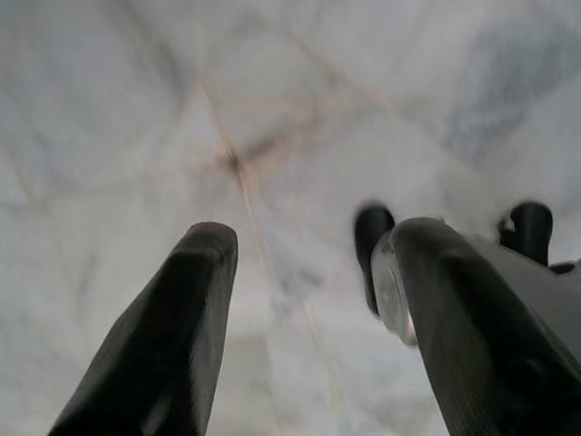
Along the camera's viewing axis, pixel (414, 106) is 59.6 centimetres out.
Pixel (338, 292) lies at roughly 63.8 centimetres from the camera.
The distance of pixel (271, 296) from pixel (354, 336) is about 16.2 centimetres.
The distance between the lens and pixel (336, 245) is 63.0 centimetres.
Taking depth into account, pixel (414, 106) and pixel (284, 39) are 24.0 centimetres apart.
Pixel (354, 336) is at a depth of 64.5 centimetres.
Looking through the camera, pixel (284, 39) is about 60.4 centimetres away.
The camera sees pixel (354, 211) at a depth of 62.0 centimetres.
